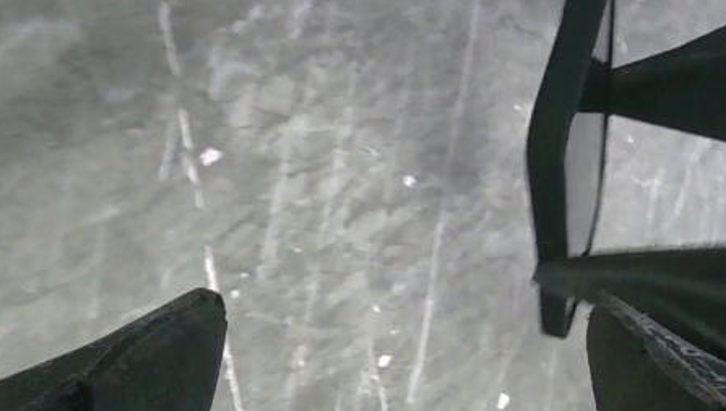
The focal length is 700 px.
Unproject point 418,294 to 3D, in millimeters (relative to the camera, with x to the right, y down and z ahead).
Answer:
(31, 49, 380)

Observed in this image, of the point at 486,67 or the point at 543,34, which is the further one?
the point at 543,34

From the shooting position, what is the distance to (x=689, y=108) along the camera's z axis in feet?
0.827

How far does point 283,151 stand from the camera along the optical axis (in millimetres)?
323

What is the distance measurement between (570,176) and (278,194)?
155 millimetres

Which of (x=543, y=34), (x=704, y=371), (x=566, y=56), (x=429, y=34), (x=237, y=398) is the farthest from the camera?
(x=543, y=34)

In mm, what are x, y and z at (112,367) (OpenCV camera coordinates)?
(-35, 23, 102)

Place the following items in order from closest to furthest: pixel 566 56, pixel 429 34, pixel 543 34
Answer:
pixel 566 56
pixel 429 34
pixel 543 34

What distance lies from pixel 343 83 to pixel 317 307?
10.8 centimetres

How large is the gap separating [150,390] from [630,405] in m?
0.077

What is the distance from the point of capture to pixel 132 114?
28.1cm

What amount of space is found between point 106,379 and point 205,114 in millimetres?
211

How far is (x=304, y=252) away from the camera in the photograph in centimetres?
33.3

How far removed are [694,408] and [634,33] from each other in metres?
0.473

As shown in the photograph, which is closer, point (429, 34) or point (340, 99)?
point (340, 99)

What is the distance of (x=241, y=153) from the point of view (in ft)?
1.018

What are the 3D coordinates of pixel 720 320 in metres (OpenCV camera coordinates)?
(0.107, 0.035, 0.200)

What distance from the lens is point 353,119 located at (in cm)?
34.6

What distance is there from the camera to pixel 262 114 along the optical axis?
0.315 meters

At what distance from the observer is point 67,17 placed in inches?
10.40

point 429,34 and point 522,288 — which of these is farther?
point 522,288

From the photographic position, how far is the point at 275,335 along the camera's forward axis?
326mm
